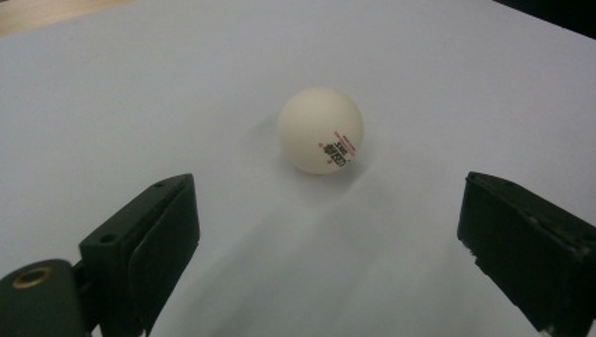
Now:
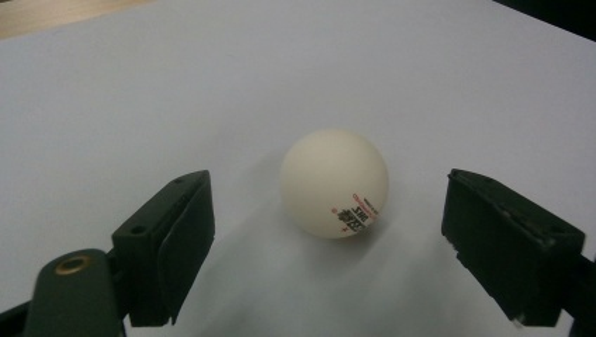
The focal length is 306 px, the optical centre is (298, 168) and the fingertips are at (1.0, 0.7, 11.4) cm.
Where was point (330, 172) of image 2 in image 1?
[316, 117]
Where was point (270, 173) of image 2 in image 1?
[268, 131]
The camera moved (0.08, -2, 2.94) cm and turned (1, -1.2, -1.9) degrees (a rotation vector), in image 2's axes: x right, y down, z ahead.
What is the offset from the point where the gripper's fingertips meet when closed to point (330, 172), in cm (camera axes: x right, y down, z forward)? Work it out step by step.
Same point in image 1: (316, 117)
Lens distortion: small
Without the rotation = (316, 117) rotated by (-1, 1.2, 1.9) degrees = (324, 123)
Shift in y = 123 - 172 = -49 px
Pixels from centre = 123 - 168 = -45 px
Depth = (focal length · move down - pixels from centre · move ahead) / shift = (306 · (-2) - (-45) · 2.94) / (-49) = (-612 - (-132.3)) / (-49) = -479.7 / (-49) = 9.8 cm
Right of the camera = (x - centre x) · depth / focal length = (330 - 298) · 9.8 / 306 = 1.0 cm
Down from the camera = (y - centre y) · depth / focal length = (172 - 168) · 9.8 / 306 = 0.1 cm
From the fingertips = (right, down, depth) - fingertips = (1.0, 0.1, 9.8) - (1.0, 0.7, 11.4) = (0.0, -0.6, -1.6) cm
Would the fingertips close on that exact spot? maybe
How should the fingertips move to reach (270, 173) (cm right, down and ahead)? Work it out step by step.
Same point in image 1: (268, 131)
Lens distortion: small
Without the rotation = (268, 131) rotated by (-1, 1.2, 1.9) degrees = (276, 136)
Shift in y = 136 - 173 = -37 px
Pixels from centre = 136 - 168 = -32 px
Depth = (focal length · move down - pixels from centre · move ahead) / shift = (306 · (-2) - (-32) · 2.94) / (-37) = (-612 - (-94.08)) / (-37) = -517.92 / (-37) = 14.0 cm
Right of the camera = (x - centre x) · depth / focal length = (270 - 298) · 14.0 / 306 = -1.3 cm
Down from the camera = (y - centre y) · depth / focal length = (173 - 168) · 14.0 / 306 = 0.2 cm
From the fingertips = (right, down, depth) - fingertips = (-1.3, 0.2, 14.0) - (1.0, 0.7, 11.4) = (-2.3, -0.5, 2.6) cm
Would the fingertips close on that exact spot? no
